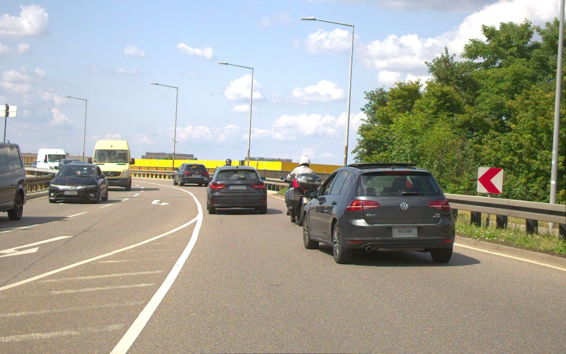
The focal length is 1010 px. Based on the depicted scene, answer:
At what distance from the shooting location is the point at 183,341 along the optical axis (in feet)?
28.2

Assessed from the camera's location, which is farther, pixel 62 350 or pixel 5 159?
pixel 5 159

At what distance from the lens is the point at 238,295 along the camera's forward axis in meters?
11.5

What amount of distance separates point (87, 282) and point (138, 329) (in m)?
3.75

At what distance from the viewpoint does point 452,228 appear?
45.6 feet

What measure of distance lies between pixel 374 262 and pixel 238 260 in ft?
8.69

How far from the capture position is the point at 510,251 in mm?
17122

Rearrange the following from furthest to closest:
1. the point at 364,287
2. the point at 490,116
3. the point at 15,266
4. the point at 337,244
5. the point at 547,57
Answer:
the point at 547,57 > the point at 490,116 > the point at 337,244 > the point at 15,266 > the point at 364,287

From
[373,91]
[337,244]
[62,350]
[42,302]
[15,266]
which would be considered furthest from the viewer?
[373,91]

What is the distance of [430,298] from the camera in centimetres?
1137

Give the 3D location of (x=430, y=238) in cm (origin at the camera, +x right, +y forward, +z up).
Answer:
(205, 1382, -88)

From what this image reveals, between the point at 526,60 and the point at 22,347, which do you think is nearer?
the point at 22,347

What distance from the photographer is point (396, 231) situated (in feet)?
45.1

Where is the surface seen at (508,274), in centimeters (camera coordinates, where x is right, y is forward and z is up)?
(314, 1394, -139)

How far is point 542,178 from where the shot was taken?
118 ft

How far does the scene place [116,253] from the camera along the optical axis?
16.5 metres

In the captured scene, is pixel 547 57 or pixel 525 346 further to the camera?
pixel 547 57

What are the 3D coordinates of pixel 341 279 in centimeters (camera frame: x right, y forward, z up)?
(78, 1304, -136)

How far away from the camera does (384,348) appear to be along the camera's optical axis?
825 centimetres

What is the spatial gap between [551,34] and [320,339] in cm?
4270

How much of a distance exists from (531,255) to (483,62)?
123 feet

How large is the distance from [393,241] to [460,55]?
115ft

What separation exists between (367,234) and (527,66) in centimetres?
3349
